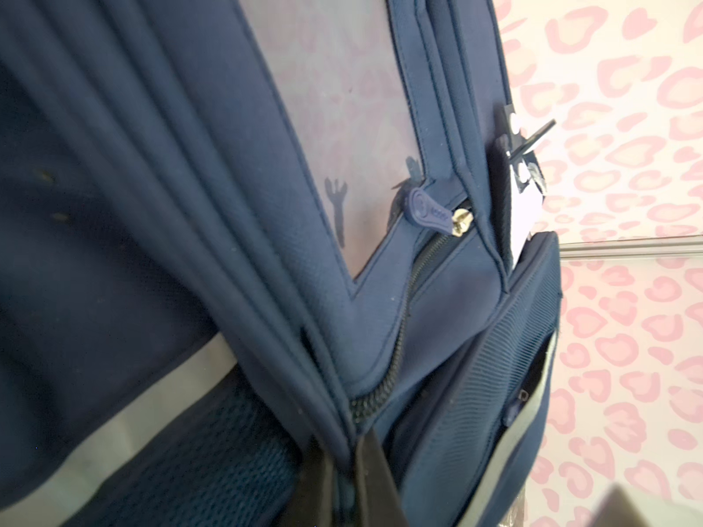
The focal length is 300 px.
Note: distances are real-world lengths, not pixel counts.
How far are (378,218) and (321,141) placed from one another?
0.030m

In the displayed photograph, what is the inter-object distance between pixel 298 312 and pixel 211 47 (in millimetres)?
52

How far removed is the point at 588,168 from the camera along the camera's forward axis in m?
0.587

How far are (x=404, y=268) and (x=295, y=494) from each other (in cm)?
6.8

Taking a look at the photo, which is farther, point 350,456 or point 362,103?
point 362,103

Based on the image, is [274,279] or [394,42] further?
[394,42]

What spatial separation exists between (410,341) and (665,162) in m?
0.708

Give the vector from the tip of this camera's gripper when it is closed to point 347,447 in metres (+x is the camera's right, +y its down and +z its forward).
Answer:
(0.003, -0.007, -0.019)

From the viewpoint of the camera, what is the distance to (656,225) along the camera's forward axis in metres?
0.672

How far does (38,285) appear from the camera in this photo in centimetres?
6.2

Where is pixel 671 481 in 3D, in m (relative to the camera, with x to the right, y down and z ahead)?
(0.603, 0.384, 0.580)

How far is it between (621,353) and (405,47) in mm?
863

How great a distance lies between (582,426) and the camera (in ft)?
2.227

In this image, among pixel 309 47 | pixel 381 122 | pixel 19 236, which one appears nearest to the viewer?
pixel 19 236

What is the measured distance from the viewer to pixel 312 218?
0.069 m

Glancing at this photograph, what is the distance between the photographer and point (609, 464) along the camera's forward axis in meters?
0.633

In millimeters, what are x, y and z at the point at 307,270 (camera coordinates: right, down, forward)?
(-11, 2, 69)

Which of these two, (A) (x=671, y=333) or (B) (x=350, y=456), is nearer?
(B) (x=350, y=456)

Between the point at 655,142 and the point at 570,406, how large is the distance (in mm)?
536

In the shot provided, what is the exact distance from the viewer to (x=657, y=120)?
1.571ft

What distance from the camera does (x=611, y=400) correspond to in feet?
2.196

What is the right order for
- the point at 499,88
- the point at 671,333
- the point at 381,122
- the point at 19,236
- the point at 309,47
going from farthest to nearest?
the point at 671,333, the point at 499,88, the point at 381,122, the point at 309,47, the point at 19,236

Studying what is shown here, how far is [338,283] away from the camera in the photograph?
0.075 meters

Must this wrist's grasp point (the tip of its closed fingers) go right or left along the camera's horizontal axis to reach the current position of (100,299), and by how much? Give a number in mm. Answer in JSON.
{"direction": "left", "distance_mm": 55}

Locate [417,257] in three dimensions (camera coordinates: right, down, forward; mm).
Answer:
(24, -2, 113)

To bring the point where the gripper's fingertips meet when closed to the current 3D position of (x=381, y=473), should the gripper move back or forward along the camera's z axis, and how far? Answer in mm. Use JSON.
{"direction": "back", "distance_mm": 26}

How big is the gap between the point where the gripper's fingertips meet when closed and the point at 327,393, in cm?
2.8
